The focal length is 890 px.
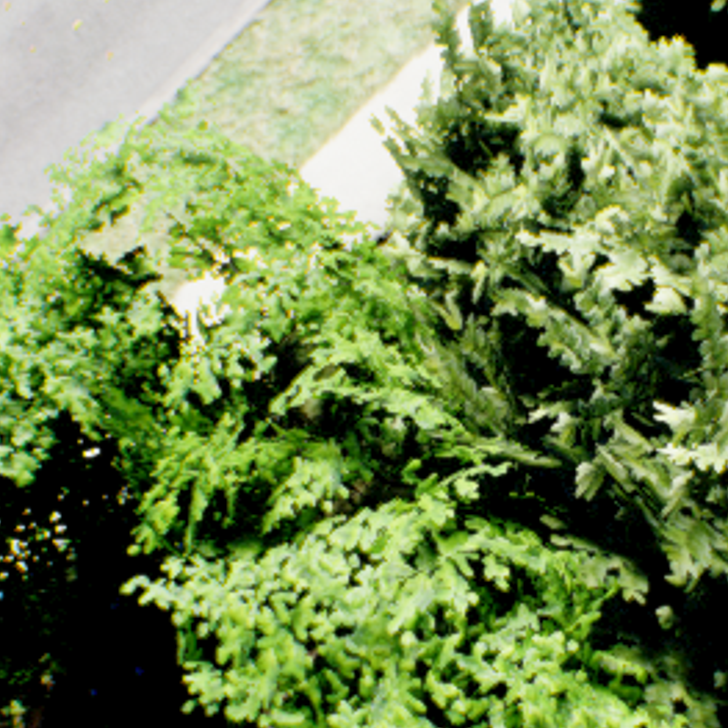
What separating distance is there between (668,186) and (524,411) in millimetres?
1138

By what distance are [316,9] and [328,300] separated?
15.7ft

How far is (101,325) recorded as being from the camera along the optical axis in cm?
469

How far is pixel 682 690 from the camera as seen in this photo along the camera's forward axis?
2.99m

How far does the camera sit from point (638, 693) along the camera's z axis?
120 inches

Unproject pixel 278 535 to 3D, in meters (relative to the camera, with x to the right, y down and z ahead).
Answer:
(-0.30, 0.67, 3.44)

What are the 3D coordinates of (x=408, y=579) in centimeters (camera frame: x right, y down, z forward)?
(16, 70, 281)

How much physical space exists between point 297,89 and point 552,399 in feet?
14.3

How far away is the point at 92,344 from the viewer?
4343 mm

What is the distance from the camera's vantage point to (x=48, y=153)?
9.43 m

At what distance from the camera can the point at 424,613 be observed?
2.59 m

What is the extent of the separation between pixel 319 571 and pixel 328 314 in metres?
1.08

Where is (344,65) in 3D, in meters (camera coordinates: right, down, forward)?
(-0.06, -2.22, 7.10)

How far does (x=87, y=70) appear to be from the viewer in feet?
31.8

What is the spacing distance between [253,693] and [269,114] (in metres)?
5.38

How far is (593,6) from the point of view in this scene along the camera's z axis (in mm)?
4709

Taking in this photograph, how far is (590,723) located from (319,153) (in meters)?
5.15

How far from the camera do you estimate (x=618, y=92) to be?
4.05 metres
